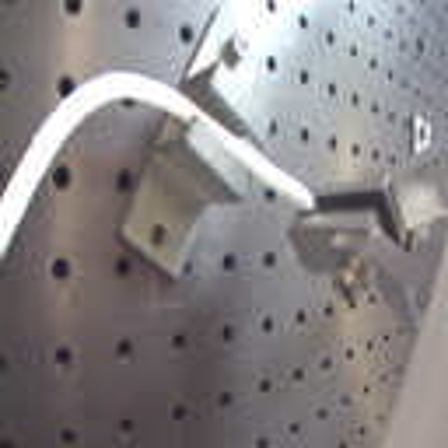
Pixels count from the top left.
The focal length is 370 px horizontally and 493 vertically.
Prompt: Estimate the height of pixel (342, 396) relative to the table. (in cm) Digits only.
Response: 0.0

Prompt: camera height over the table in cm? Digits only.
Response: 13.3

